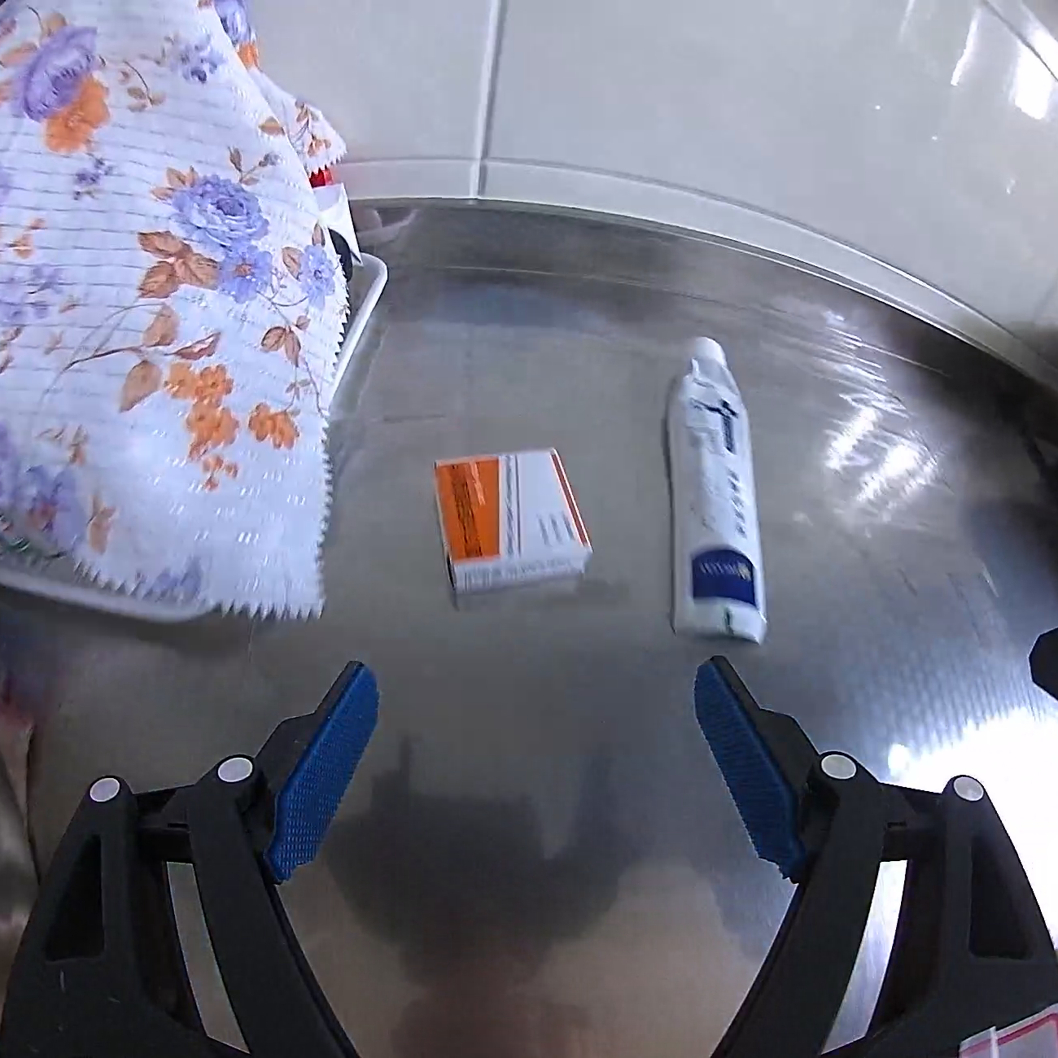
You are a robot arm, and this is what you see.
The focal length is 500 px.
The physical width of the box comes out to 2.0 inches.
